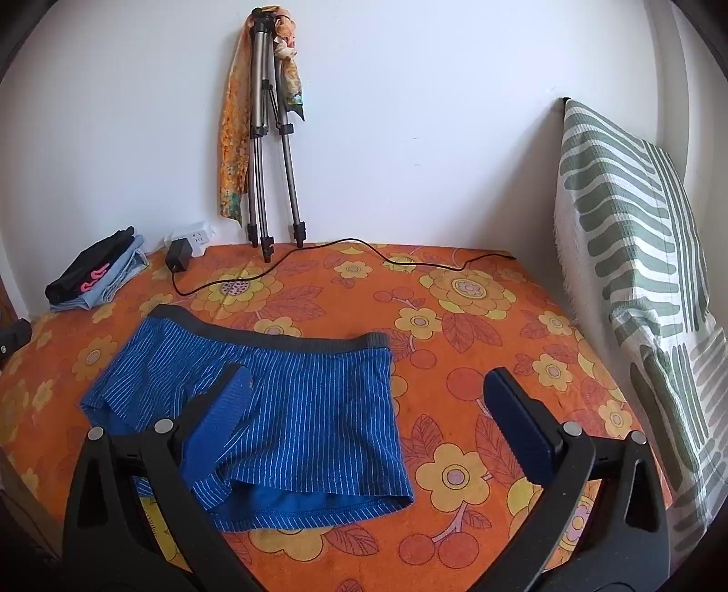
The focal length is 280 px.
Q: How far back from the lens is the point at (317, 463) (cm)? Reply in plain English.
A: The distance from the camera to the point at (317, 463) is 20.9 cm.
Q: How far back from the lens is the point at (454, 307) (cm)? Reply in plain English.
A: The distance from the camera to the point at (454, 307) is 42.8 cm.
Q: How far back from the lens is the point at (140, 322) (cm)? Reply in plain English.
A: The distance from the camera to the point at (140, 322) is 35.4 cm.
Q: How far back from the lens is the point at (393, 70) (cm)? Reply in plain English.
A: The distance from the camera to the point at (393, 70) is 42.5 cm.
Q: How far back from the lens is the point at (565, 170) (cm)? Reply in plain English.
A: The distance from the camera to the point at (565, 170) is 42.9 cm.
